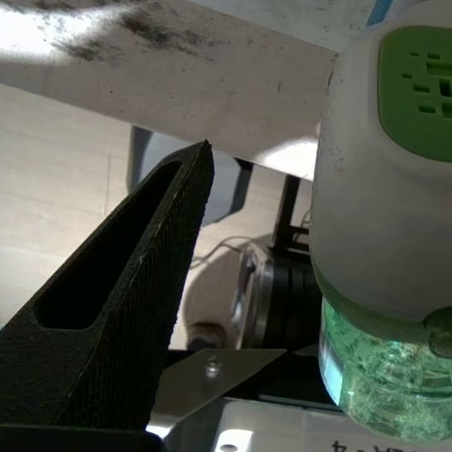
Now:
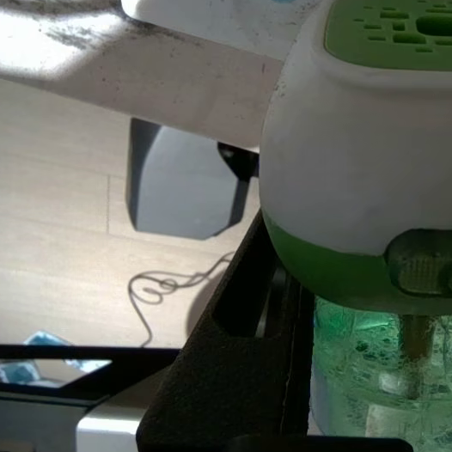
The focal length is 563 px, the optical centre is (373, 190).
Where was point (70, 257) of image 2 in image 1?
[69, 236]
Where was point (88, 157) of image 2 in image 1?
[90, 138]
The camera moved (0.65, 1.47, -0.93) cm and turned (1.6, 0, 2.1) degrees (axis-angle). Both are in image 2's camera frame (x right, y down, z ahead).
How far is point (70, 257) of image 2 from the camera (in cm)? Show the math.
Same point in image 1: (69, 236)
Lens distortion: small
Corrected for the turn = (69, 236) rotated by (-1.6, 0, -2.1) degrees = (70, 263)
Disparity in y = 263 − 257 = 6 px, too small to triangulate
Depth by eye ≈ 142.3 cm
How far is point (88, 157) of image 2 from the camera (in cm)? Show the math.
Same point in image 1: (90, 138)
Lens distortion: small
Corrected for the turn = (90, 138) rotated by (-1.6, 0, -2.1) degrees = (89, 164)
Disparity in y = 164 − 157 = 7 px, too small to triangulate
Depth by eye ≈ 119.9 cm
